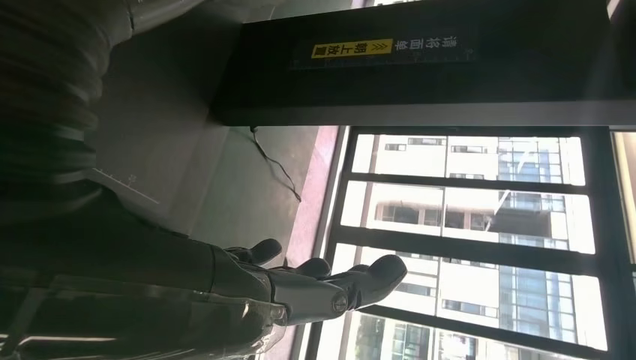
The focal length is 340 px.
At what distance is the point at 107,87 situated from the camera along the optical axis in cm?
27.2
